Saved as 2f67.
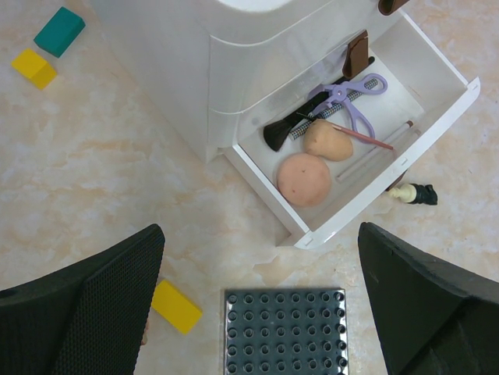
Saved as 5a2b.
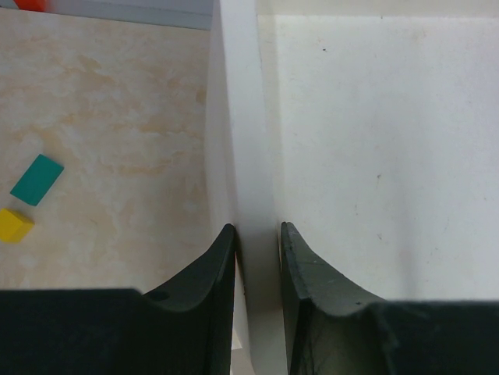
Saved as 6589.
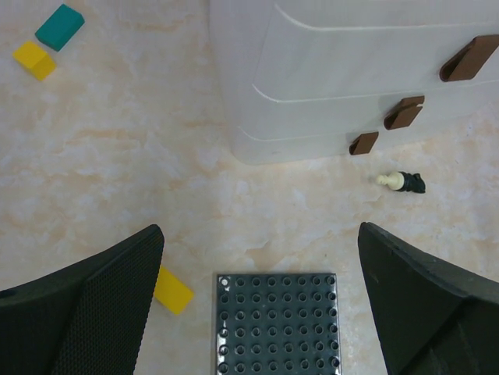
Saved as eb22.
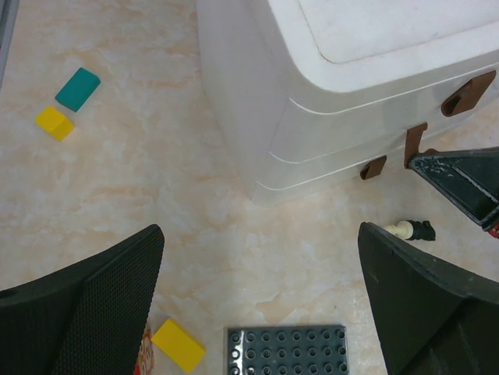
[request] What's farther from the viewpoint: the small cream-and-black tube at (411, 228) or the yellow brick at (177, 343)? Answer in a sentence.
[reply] The small cream-and-black tube is further.
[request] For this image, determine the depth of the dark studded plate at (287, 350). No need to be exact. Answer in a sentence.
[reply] That's 0.35 m.
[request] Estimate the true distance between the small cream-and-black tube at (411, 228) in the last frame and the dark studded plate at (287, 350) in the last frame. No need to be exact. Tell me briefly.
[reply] Approximately 0.19 m.
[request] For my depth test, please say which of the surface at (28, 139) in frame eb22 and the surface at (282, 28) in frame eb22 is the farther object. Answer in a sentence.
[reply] The surface at (28, 139) in frame eb22 is farther.
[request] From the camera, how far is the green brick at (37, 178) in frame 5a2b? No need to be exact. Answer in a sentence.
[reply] It's about 0.36 m away.
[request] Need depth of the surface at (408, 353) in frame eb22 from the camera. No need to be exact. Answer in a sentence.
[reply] It's about 0.10 m away.
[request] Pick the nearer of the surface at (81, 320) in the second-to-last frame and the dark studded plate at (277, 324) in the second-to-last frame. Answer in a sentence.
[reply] The surface at (81, 320) in the second-to-last frame is closer to the camera.
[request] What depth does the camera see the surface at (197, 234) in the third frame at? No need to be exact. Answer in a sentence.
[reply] It's 0.36 m away.
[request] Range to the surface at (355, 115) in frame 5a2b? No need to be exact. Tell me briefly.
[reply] 0.17 m from the camera.
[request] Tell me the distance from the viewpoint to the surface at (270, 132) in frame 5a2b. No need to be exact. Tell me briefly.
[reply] Approximately 0.16 m.
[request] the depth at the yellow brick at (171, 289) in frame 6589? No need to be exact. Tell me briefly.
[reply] 0.32 m.
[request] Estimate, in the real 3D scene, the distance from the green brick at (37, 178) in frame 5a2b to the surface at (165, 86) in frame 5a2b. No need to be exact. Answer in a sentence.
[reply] They're about 0.17 m apart.
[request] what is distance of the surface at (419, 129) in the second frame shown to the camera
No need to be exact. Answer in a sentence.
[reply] That's 0.17 m.
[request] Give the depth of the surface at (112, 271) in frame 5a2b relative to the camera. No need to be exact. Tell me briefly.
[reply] 0.36 m or so.
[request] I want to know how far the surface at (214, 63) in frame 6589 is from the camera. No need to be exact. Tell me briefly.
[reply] About 0.41 m.
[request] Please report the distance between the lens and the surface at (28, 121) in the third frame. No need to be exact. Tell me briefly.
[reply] Looks like 0.36 m.
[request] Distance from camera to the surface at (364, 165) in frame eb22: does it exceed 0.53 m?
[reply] No.
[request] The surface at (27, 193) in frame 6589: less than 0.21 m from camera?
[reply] No.
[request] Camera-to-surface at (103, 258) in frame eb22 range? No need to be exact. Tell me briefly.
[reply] Maybe 0.10 m.
